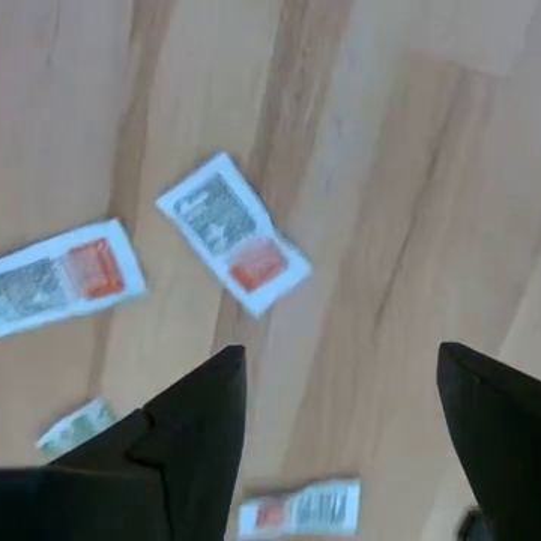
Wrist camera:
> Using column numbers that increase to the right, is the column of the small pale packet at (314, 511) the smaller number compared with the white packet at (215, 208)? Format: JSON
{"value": "no"}
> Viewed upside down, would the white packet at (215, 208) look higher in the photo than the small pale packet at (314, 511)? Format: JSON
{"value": "no"}
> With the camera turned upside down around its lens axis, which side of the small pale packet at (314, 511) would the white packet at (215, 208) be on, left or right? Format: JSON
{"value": "right"}
